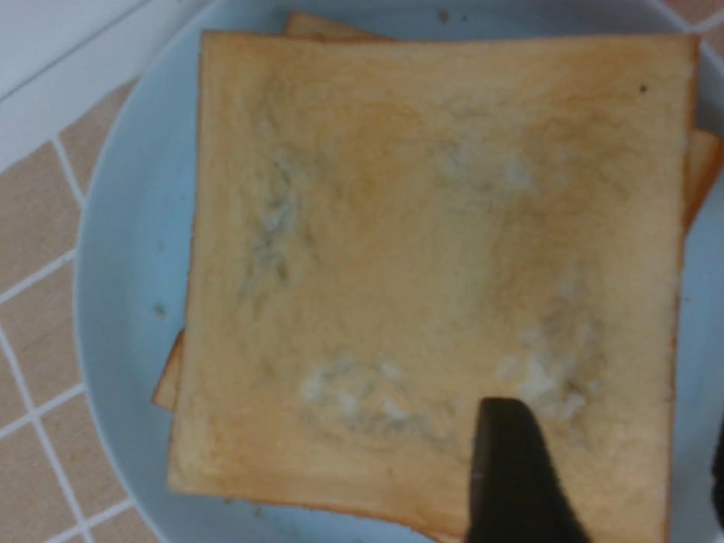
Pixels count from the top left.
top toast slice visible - YES
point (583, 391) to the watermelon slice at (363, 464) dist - Watermelon slice not found
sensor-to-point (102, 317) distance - 8.0 inches
